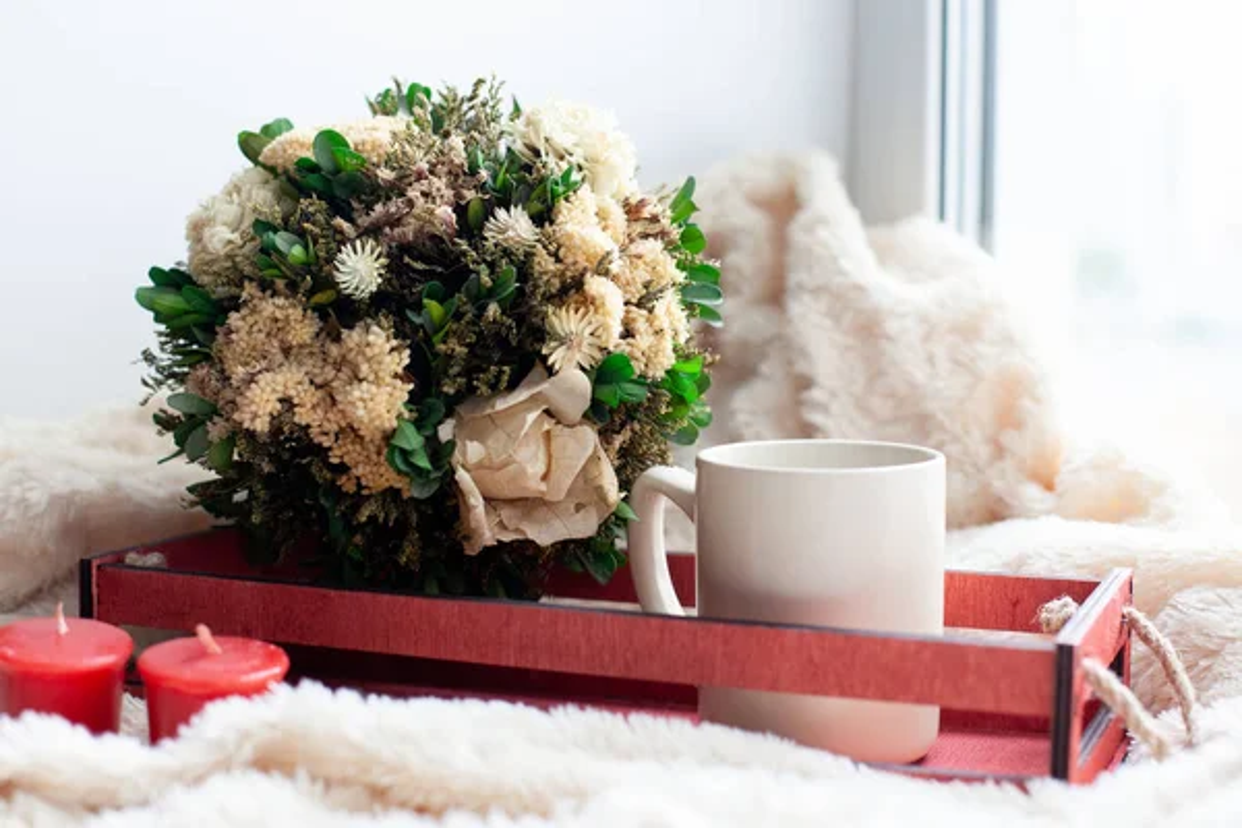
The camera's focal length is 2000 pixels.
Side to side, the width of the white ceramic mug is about 117 millimetres.
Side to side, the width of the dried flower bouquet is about 218 millimetres.
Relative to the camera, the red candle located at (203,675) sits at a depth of 672 millimetres.
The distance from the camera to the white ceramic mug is 713 millimetres.
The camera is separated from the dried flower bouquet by 741 millimetres.
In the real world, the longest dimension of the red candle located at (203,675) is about 48 millimetres.
